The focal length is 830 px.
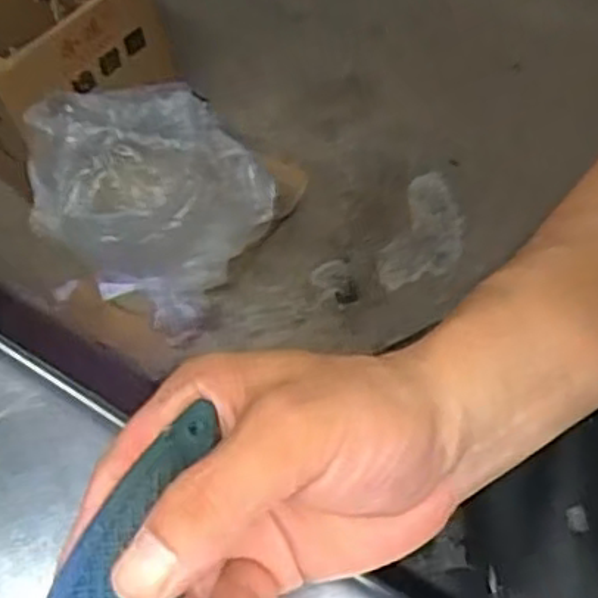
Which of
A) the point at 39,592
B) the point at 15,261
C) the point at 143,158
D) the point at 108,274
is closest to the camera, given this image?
the point at 39,592

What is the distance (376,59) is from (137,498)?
1306mm

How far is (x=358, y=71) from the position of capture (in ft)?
4.689

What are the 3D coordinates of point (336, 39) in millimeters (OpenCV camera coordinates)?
(67, -463, 1461)

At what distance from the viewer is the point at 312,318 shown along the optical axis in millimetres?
1203

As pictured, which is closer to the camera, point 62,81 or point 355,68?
point 62,81

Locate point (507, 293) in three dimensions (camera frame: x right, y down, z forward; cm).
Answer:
(7.5, -0.2, 29.7)

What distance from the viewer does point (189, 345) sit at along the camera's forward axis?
1.190 meters

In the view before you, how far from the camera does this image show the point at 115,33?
1.083 m

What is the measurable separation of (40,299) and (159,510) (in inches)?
41.83

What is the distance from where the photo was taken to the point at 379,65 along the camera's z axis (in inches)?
56.69

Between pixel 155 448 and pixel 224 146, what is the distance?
2.663 ft

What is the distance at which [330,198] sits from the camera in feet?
4.327

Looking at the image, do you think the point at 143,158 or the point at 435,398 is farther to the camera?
the point at 143,158

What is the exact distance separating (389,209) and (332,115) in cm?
20.7

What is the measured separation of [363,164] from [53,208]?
563 millimetres

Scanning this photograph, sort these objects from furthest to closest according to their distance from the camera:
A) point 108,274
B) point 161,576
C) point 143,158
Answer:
point 108,274, point 143,158, point 161,576

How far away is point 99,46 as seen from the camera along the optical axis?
1083mm

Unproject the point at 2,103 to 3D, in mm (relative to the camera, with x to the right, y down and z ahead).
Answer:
(-379, -251, 1074)

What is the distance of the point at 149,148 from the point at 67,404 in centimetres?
62.3

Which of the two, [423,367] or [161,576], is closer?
[161,576]

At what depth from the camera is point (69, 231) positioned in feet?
3.152

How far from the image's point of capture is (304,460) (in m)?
0.231
